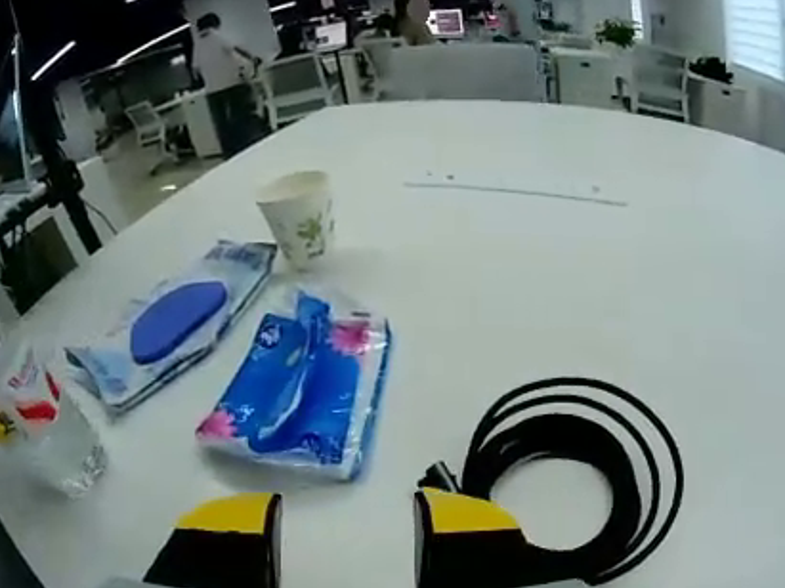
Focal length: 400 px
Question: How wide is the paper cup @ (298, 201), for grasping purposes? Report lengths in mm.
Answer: About 57mm

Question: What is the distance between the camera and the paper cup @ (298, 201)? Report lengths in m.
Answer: About 0.339m

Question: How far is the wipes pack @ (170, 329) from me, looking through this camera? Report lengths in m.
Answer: About 0.342m

